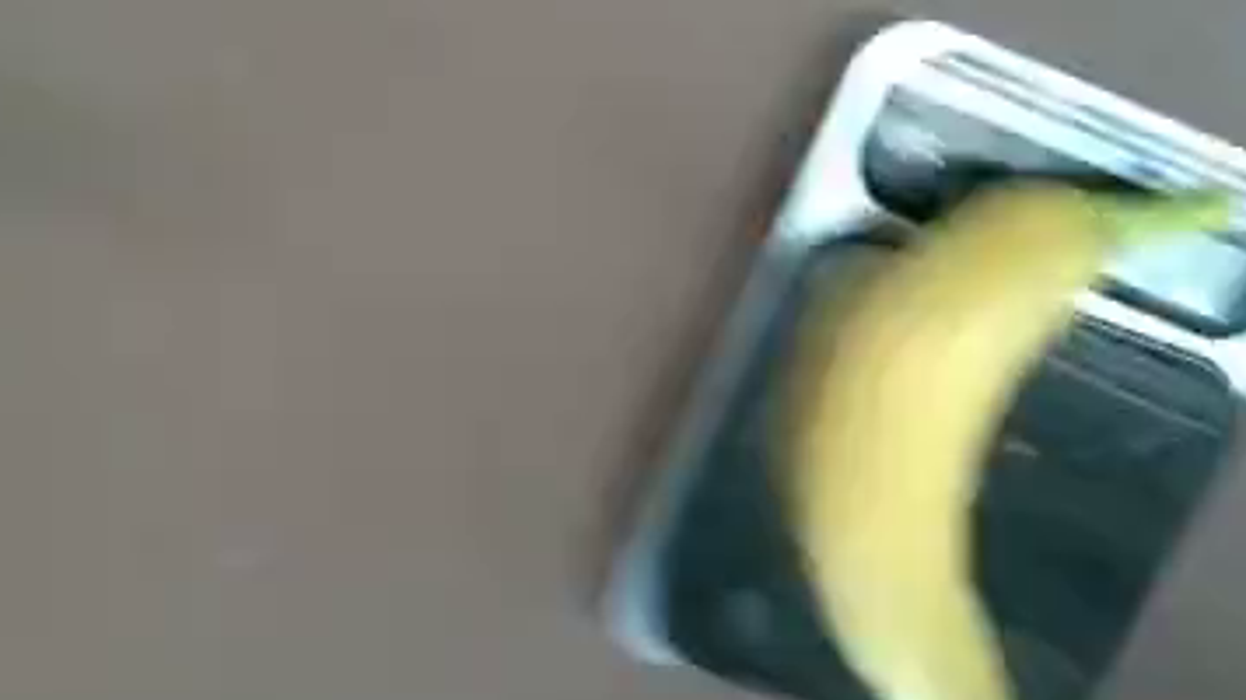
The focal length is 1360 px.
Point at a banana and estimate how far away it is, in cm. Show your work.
Pixel: (908, 372)
Opposite edges: (854, 666), (1050, 182)
Size in pixels = √((1050 - 854)² + (666 - 182)²) = 522 px
Real size ≈ 14.6 cm
Depth = focal length · real size / size in pixels = 1360 · 14.6 / 522 = 38.0 cm
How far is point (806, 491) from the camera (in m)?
0.388
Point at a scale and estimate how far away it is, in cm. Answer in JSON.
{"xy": [1118, 439], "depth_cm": 39.5}
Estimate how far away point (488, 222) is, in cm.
39.6
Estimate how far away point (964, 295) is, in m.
0.360
